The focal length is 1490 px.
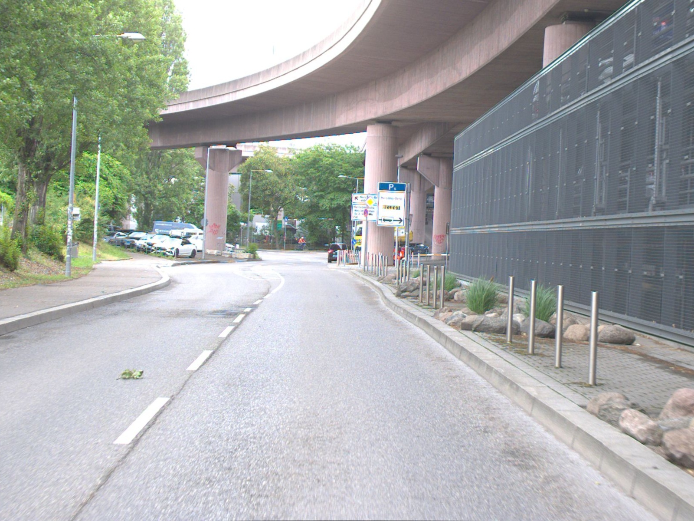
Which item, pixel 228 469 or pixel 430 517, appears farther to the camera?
pixel 228 469

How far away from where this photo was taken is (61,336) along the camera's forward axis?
22441 mm

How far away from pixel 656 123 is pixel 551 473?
16.8 m

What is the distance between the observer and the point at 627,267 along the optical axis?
1098 inches

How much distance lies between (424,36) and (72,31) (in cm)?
3559

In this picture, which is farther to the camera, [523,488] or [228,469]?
[228,469]

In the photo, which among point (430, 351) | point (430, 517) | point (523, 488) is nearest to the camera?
point (430, 517)

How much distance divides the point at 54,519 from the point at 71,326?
17.0m

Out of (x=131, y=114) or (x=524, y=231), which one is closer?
(x=524, y=231)

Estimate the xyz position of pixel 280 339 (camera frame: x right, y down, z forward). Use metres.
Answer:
(-1.00, 1.18, 22.56)

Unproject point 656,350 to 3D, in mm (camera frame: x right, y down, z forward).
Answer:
(4569, 1311, 21950)

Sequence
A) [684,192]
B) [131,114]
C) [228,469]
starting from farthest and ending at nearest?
1. [131,114]
2. [684,192]
3. [228,469]

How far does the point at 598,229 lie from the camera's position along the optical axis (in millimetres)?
30914

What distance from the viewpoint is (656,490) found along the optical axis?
337 inches

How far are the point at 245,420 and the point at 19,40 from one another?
2397 cm

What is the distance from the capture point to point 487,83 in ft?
217

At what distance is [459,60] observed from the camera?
69.1 metres

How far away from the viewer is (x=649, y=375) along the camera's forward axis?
55.5 ft

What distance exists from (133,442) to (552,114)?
2871 centimetres

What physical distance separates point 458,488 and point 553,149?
97.2 ft

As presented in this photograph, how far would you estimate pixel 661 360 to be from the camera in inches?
779

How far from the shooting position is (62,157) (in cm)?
6420

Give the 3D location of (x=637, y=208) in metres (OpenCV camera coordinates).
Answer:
(5.29, -0.94, 27.08)
